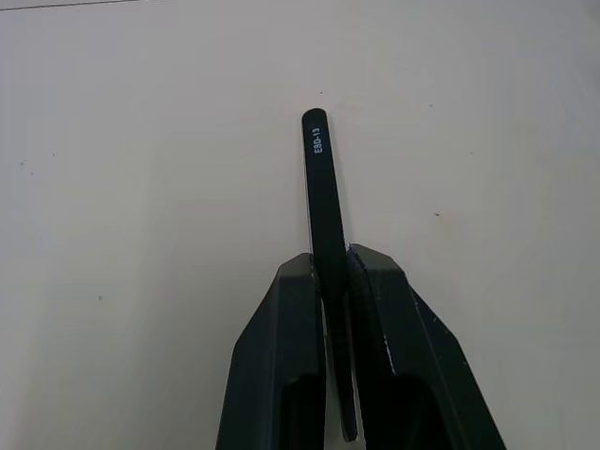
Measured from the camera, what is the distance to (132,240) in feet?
0.366

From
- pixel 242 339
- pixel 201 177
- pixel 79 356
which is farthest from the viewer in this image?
pixel 201 177

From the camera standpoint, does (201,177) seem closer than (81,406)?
No

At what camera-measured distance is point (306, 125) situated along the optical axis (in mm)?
127

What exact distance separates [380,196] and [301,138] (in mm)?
36

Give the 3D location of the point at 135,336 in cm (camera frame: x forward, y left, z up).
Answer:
(9.5, 4.2, -2.9)

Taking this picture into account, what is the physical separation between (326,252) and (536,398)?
0.059 m

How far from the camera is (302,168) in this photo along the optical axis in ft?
0.407

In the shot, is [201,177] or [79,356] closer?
[79,356]

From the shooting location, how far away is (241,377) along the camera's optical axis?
0.060 meters

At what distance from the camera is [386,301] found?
68 millimetres

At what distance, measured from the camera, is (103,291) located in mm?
103

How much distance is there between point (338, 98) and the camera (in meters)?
0.145

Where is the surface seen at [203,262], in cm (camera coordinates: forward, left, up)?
(10.6, 2.8, -1.1)

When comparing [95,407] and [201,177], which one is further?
[201,177]

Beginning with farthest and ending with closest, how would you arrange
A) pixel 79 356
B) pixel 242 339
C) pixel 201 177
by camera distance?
pixel 201 177 > pixel 79 356 > pixel 242 339

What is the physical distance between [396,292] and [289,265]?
2.6 centimetres

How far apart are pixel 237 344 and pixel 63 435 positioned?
0.172 feet

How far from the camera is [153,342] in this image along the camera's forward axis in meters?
0.094

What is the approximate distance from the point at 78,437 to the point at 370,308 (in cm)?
7.2

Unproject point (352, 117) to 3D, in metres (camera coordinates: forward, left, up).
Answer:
(0.138, -0.019, 0.040)

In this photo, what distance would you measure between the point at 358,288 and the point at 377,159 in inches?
2.35

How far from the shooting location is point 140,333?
95 mm
